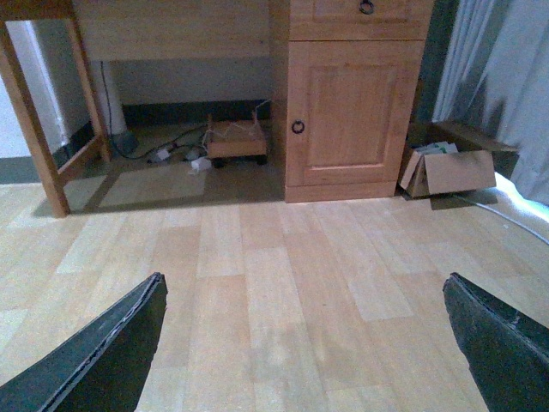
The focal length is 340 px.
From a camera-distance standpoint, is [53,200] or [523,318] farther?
[53,200]

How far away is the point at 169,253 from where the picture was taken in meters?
0.988

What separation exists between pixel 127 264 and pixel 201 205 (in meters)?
0.354

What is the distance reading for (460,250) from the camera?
97.2cm

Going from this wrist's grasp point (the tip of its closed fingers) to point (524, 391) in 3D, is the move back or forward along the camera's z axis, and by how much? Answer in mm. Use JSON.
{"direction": "back", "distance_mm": 28}

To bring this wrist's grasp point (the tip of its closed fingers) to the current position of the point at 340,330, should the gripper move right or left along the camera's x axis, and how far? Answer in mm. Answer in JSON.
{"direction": "right", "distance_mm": 136}

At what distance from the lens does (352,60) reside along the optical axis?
1.013 metres

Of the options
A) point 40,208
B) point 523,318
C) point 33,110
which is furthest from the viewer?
point 40,208

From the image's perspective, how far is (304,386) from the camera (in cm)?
63.8

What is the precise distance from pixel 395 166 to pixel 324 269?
0.494 meters

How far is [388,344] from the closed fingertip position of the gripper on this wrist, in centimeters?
70.9

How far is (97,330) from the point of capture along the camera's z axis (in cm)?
7.5

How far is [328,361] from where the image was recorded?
68.4 centimetres

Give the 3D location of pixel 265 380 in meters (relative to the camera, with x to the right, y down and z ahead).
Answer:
(-0.018, 0.325, 0.649)

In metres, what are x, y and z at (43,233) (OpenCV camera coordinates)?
(-0.742, 0.076, 1.086)

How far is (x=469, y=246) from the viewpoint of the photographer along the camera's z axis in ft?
3.220

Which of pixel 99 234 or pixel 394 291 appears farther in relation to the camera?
pixel 99 234

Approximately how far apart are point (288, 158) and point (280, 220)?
0.206 meters

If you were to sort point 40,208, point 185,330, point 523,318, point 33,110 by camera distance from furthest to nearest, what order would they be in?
point 40,208 → point 33,110 → point 185,330 → point 523,318

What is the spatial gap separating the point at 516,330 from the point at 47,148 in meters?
1.274

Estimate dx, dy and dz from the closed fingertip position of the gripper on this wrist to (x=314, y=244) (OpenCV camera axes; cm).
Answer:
(10.9, 7.8, 91.3)

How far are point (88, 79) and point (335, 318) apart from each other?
1.352 m

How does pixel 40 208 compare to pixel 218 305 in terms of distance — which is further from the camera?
pixel 40 208

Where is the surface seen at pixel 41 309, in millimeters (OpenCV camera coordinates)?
(-554, 236, 804)

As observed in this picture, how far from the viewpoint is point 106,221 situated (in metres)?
1.142

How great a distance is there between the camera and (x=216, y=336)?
0.741 m

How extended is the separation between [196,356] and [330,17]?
0.935 meters
